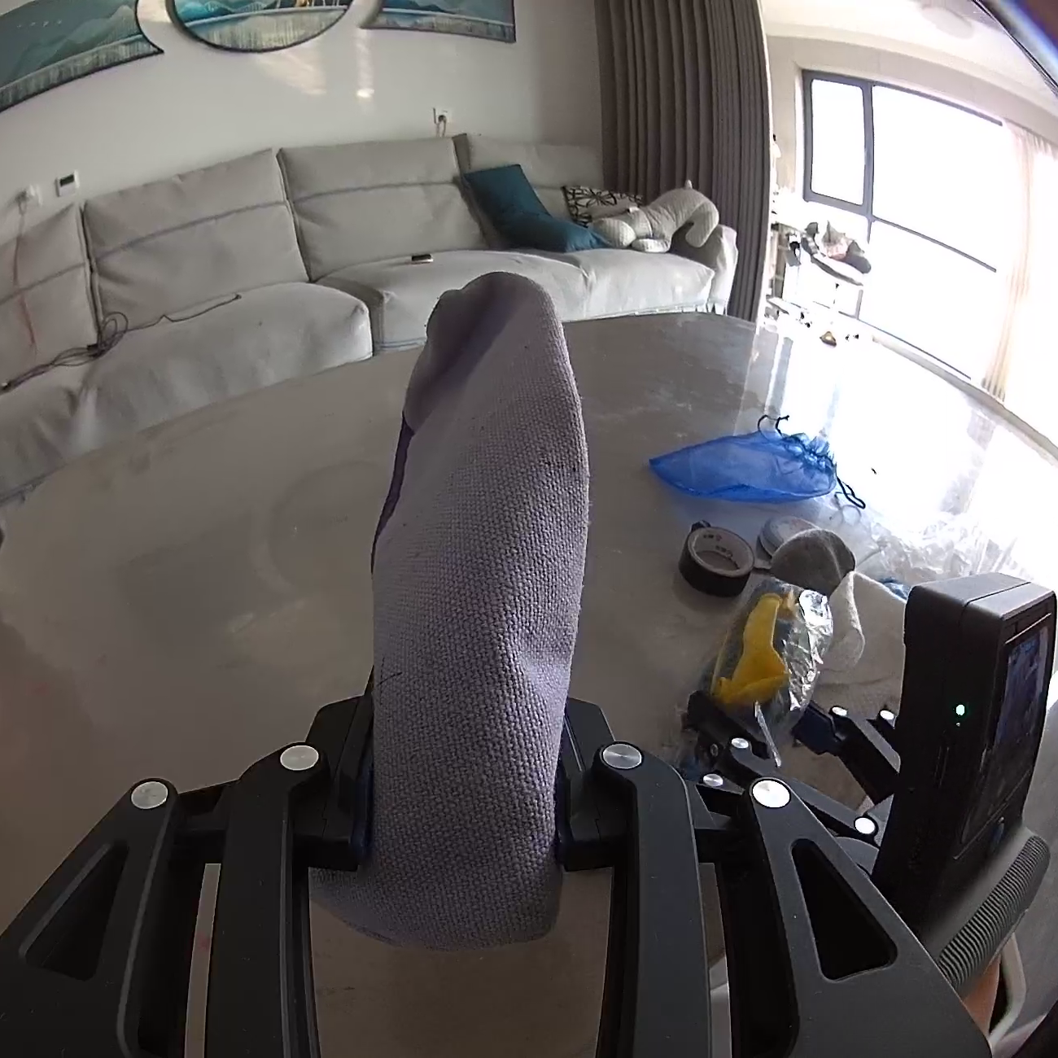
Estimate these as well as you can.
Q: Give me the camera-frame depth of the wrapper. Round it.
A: 0.18 meters.
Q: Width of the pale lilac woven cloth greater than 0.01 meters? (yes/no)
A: Yes.
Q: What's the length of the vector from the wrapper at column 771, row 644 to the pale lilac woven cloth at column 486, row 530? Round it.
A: 0.17 meters.
